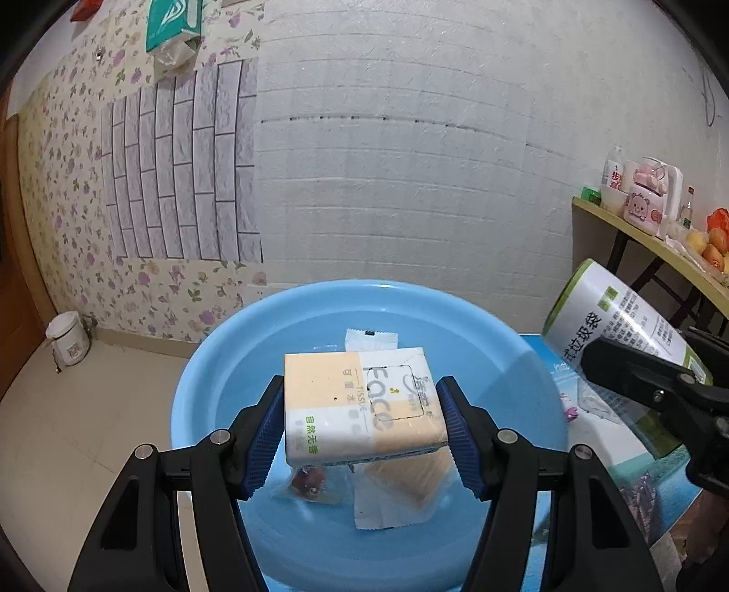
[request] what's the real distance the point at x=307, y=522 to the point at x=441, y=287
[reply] 73.8 cm.
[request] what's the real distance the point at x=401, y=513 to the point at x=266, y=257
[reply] 74.5 cm.
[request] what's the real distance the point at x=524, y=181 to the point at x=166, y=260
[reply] 113.6 cm.
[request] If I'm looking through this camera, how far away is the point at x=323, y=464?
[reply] 9.0 cm.
